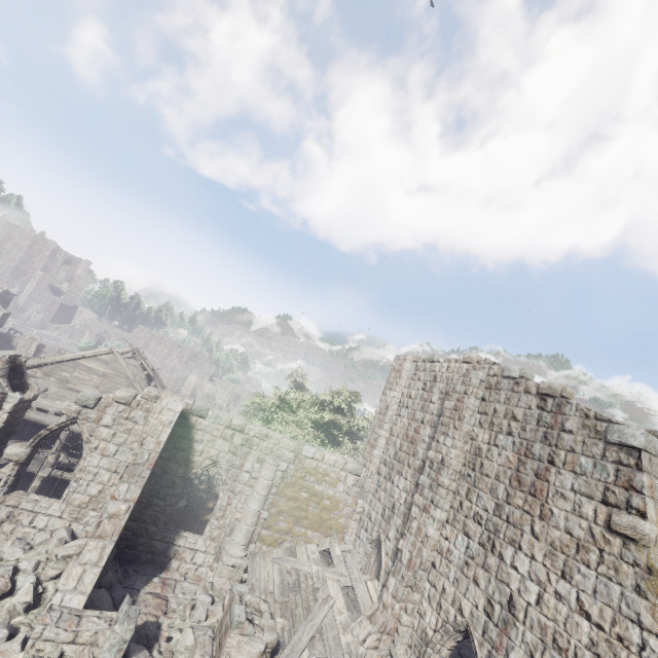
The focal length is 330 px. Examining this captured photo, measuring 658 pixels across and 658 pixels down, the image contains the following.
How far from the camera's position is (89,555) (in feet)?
29.6

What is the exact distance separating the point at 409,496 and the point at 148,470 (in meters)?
9.56

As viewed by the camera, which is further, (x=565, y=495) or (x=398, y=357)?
(x=398, y=357)

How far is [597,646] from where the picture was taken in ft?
21.8

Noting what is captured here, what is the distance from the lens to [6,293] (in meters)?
39.2

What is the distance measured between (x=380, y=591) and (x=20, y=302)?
281 feet

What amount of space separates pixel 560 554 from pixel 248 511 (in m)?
10.7

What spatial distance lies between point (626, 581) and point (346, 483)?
10487 mm

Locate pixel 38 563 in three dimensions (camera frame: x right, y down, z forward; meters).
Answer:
(-8.77, 7.09, 9.93)

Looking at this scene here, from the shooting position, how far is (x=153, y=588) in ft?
37.5

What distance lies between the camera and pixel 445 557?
1048 cm

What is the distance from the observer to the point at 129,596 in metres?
10.4

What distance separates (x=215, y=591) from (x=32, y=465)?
37.4 feet

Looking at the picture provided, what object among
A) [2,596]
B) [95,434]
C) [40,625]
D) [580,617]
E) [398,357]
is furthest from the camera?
[398,357]

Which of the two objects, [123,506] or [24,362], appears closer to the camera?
[123,506]

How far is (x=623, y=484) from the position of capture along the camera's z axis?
739cm

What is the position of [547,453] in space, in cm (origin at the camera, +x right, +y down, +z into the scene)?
(606, 346, 912)

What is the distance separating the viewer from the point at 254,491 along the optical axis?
13.7 m

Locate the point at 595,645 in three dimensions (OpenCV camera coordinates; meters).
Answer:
(5.42, 6.42, 6.68)

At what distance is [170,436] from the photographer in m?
12.9

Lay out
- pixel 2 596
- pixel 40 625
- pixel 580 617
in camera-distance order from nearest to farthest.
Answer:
pixel 580 617 → pixel 40 625 → pixel 2 596

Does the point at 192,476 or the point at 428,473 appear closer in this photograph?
the point at 428,473

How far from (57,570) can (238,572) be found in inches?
236
